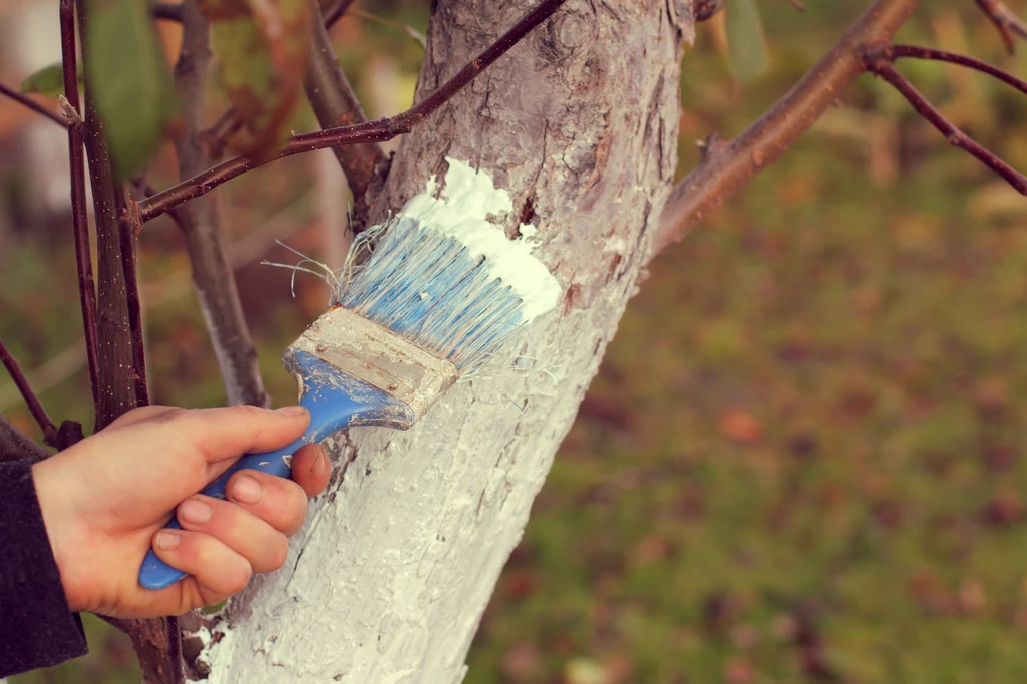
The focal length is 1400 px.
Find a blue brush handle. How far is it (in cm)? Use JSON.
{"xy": [326, 421], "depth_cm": 59.8}
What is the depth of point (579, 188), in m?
0.589
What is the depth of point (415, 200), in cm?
60.9
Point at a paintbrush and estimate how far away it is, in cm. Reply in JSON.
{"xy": [407, 323], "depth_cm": 62.7}
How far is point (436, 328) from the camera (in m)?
0.623
